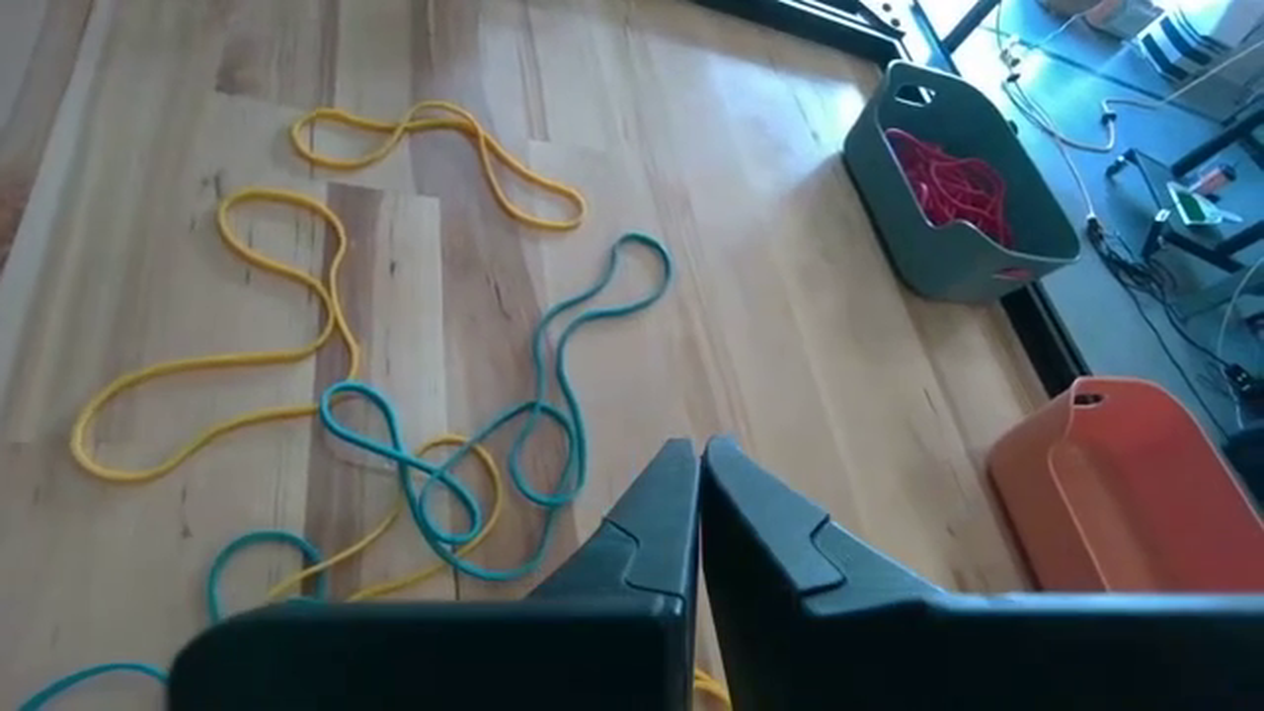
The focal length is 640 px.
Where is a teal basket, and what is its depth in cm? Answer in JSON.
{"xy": [954, 265], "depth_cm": 36.0}
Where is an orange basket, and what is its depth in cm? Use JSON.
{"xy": [1134, 520], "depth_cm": 34.7}
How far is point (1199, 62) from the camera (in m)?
3.731
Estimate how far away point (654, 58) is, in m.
0.402
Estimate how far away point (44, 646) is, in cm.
15.8
